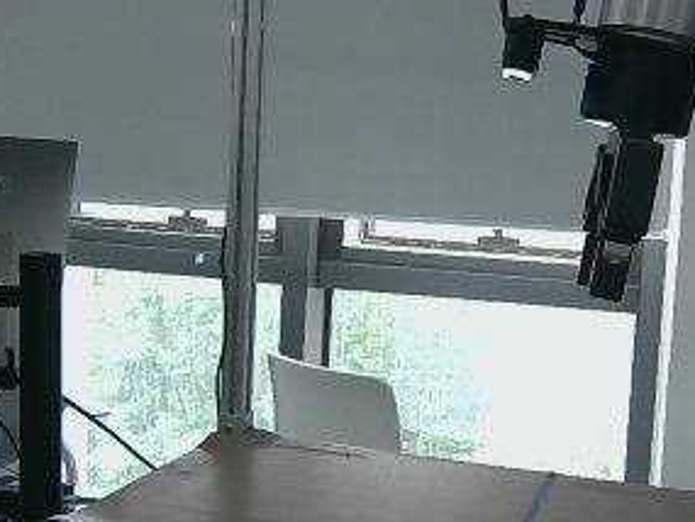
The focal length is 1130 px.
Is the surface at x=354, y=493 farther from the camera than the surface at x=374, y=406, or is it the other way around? the surface at x=374, y=406
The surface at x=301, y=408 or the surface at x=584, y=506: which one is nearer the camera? the surface at x=584, y=506
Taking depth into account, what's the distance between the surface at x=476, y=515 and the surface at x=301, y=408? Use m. roughly 1.03 m
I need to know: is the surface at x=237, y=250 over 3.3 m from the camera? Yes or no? no
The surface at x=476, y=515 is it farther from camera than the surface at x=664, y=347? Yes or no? no
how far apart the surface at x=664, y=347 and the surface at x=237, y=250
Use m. roughly 1.36 m
